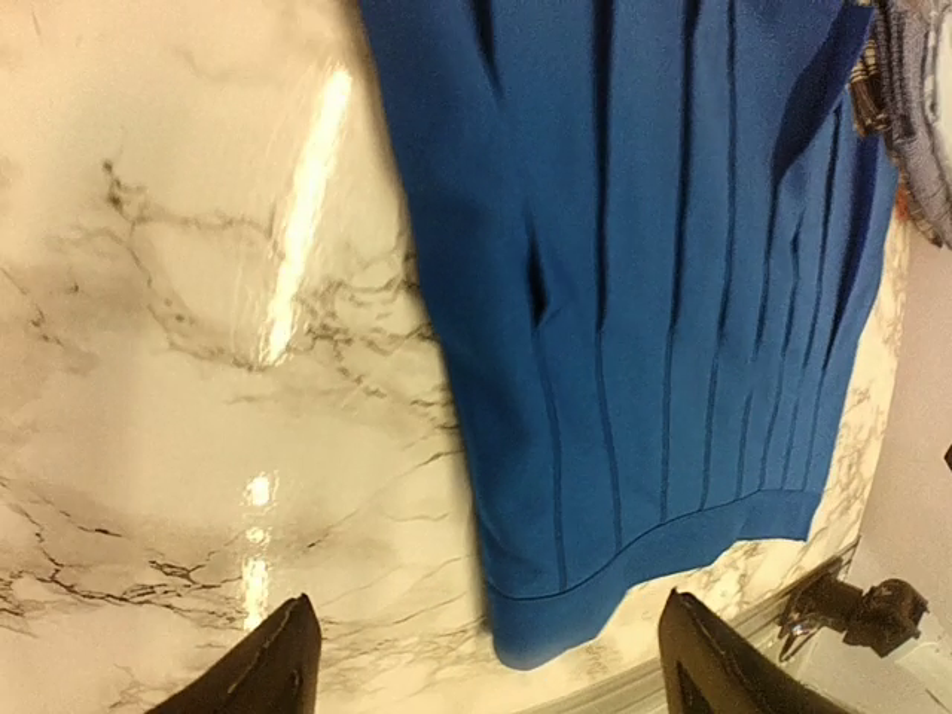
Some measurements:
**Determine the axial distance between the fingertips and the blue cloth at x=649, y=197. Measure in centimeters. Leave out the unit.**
15.3

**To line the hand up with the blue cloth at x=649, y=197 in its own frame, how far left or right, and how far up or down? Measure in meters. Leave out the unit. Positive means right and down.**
[+0.070, -0.070]

